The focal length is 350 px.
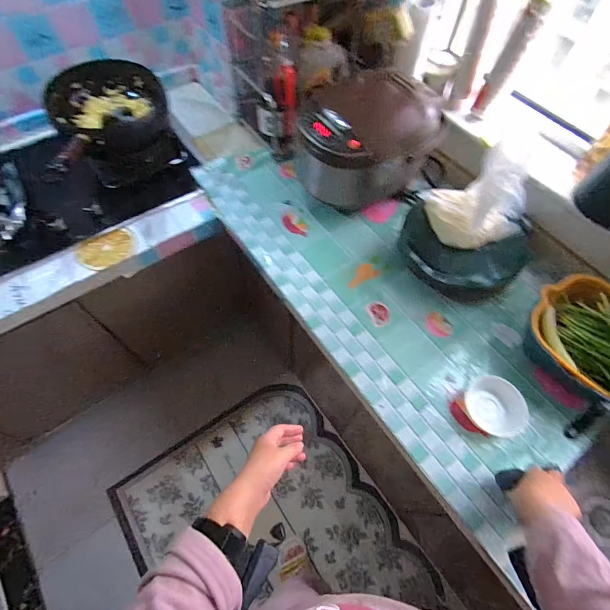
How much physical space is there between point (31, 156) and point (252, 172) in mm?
635

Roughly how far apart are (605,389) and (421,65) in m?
0.904

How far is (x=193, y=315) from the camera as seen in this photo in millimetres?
1454

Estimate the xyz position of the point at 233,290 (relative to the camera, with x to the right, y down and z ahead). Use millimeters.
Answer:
(-295, -58, 1449)

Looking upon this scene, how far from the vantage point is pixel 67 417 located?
1.354m

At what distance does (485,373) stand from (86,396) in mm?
1404

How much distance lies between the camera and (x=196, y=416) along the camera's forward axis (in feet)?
4.768

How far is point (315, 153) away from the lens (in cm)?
80.6

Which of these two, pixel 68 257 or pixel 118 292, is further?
pixel 118 292

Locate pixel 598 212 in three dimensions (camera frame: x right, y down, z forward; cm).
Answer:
(66.6, -21.1, 80.0)

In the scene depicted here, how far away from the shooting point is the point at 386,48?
0.951 meters

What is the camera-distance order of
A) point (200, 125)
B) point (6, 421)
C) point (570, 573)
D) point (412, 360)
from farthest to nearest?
point (6, 421) → point (200, 125) → point (412, 360) → point (570, 573)

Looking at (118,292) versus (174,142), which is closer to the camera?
(174,142)

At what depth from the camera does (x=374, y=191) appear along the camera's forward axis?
0.907 m

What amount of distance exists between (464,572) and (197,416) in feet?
3.530

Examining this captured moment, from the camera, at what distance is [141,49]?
110.9 cm

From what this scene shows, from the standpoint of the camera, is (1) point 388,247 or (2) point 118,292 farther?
(2) point 118,292

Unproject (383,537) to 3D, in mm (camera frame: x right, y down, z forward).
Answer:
(282, 832, 1258)

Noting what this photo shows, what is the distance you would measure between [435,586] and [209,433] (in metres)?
0.953

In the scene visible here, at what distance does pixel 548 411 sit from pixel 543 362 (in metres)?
0.104

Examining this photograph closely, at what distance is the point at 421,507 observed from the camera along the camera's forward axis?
4.054 ft

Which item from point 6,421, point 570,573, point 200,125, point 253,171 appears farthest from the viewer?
point 6,421

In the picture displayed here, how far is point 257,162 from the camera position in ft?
3.381
